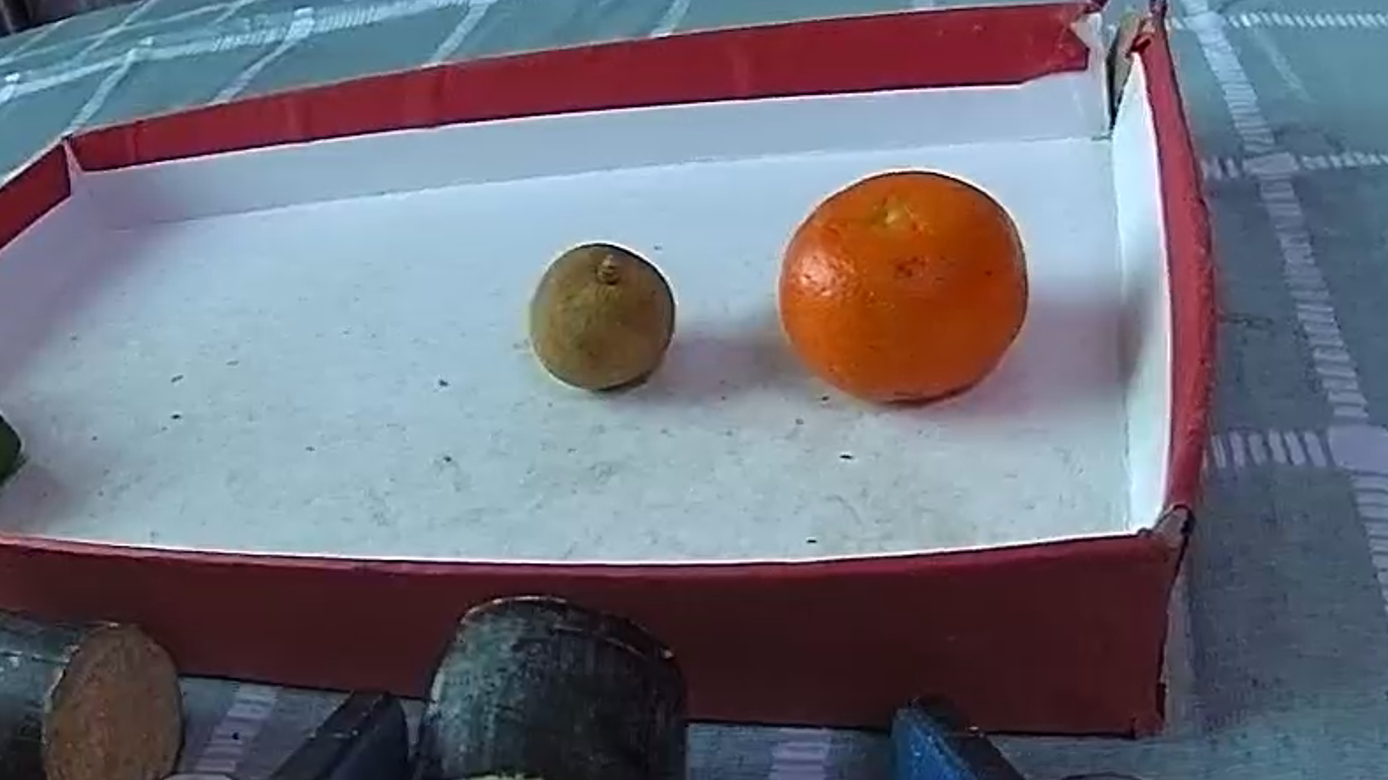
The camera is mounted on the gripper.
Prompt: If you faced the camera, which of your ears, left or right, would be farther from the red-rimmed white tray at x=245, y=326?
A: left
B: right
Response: A

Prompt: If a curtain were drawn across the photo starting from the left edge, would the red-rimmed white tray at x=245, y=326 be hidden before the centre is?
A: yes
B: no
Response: A

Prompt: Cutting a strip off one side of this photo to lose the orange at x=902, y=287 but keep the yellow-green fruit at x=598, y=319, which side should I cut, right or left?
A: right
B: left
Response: A

